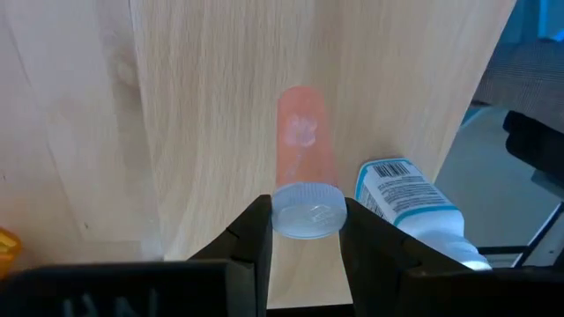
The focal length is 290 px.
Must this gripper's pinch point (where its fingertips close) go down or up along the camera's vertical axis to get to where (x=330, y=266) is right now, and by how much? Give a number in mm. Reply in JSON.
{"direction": "down", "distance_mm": 74}

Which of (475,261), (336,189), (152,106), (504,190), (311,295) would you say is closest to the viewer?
(336,189)

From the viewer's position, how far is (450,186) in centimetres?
146.4

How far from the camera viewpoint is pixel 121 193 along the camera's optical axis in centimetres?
22.8

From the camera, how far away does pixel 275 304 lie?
10.38 inches

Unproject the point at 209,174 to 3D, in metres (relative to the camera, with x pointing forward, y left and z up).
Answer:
(0.183, 0.048, -0.009)

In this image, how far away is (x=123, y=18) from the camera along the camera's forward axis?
0.552 ft

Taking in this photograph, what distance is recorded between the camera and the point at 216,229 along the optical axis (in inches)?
8.17

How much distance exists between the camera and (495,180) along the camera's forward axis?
58.81 inches

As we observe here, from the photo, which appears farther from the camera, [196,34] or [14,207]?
[14,207]

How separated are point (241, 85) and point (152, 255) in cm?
19.9

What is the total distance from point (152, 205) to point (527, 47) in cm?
69.3

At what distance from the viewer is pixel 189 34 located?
0.140 metres

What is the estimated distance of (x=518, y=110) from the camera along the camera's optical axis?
1.895 ft

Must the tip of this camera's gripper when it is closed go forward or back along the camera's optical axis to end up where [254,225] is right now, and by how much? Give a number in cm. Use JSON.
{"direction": "back", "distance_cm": 3.2}

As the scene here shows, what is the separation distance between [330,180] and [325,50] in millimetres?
85

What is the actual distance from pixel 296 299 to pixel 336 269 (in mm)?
51

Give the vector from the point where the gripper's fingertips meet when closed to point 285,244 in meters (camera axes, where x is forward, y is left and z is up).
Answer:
(0.120, 0.009, -0.048)

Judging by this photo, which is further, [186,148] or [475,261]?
[186,148]

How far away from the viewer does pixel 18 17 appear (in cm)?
16.1

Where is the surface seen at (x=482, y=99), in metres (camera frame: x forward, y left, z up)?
(0.613, -0.430, 0.135)

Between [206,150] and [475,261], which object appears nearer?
[475,261]

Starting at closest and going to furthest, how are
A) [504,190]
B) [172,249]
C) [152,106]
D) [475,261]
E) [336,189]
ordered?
[336,189] → [475,261] → [152,106] → [172,249] → [504,190]

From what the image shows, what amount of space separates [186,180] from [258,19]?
105mm

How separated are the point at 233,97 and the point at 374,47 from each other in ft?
0.273

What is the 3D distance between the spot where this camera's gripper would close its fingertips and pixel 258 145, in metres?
0.079

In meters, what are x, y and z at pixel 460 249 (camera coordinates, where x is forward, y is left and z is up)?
(0.131, -0.082, -0.041)
